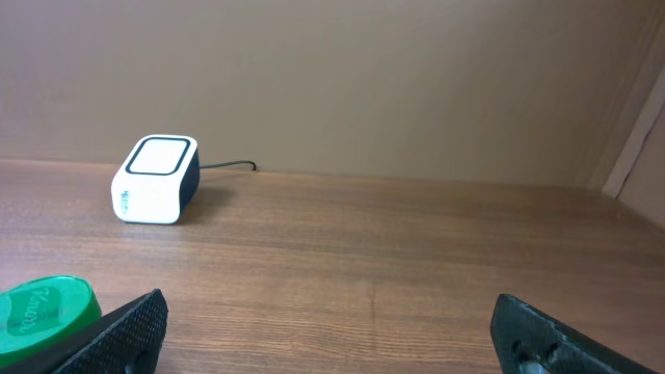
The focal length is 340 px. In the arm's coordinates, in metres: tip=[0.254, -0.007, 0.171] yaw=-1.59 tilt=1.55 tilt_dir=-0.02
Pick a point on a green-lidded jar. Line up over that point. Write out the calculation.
Green-lidded jar: at (49, 306)
Going straight down, the gripper lands: below the image
Offset right in the image ~ -0.174 m
Offset up in the image ~ 0.087 m
Image right, in the arm's axes = (cos(yaw), sin(yaw)) = (cos(-1.59), sin(-1.59)) = (-0.019, -1.000)
Image up, in the arm's axes = (-sin(yaw), cos(yaw)) = (1.000, -0.019)
Move = offset right * image right + offset up * image up = -0.174 * (-0.019, -1.000) + 0.087 * (1.000, -0.019) = (0.090, 0.172) m
New position = tip + move = (0.254, -0.007) + (0.090, 0.172) = (0.344, 0.165) m
Distance to move = sqrt(0.090**2 + 0.172**2) = 0.194 m
Lined up already (within 0.02 m)? 0.194 >= 0.02, so no
